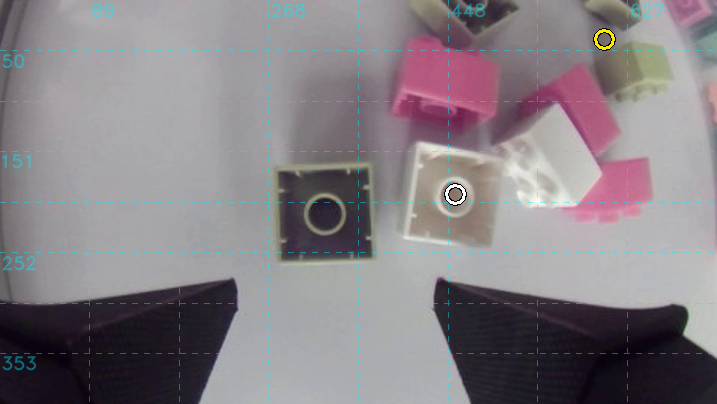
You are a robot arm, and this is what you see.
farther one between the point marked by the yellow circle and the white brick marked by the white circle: The point marked by the yellow circle.
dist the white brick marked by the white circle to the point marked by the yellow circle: 138 mm.
